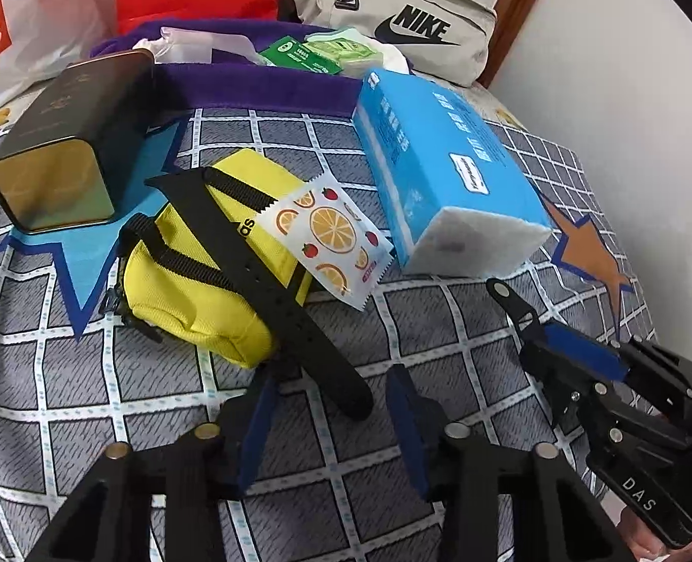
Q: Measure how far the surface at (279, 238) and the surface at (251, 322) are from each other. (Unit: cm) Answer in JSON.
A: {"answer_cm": 4.1}
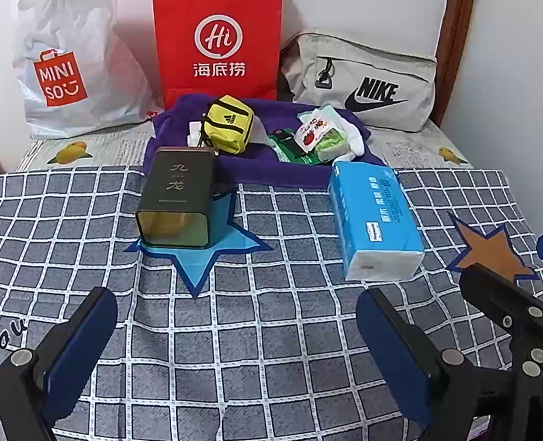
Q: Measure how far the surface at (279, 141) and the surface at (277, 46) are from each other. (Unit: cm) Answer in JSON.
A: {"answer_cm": 18.4}
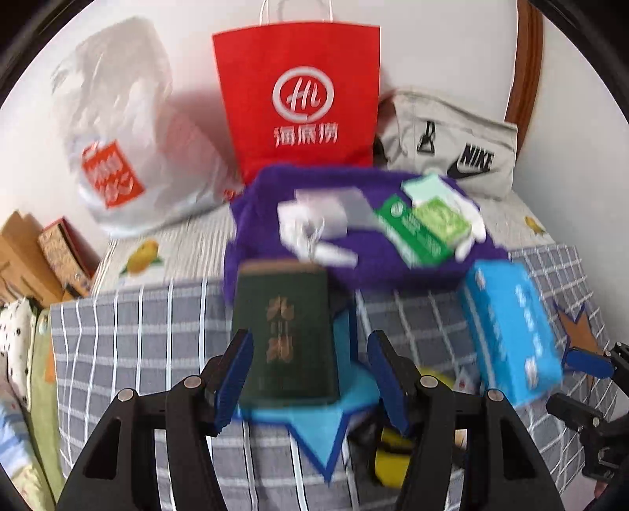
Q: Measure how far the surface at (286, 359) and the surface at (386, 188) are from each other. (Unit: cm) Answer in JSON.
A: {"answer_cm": 31.5}
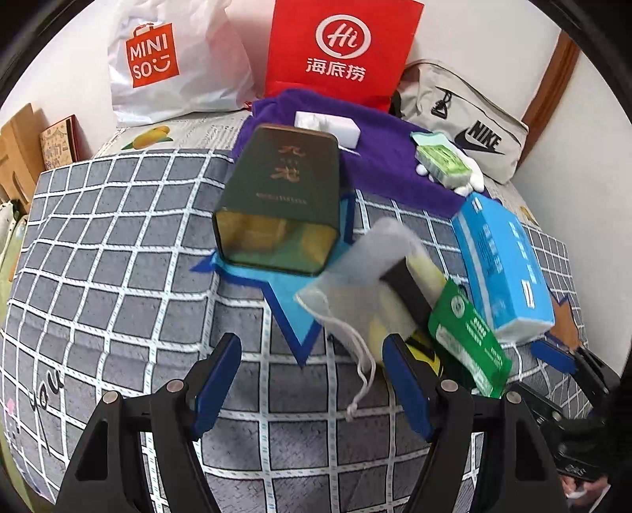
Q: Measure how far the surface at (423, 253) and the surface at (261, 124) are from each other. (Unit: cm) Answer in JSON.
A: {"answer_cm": 18.2}
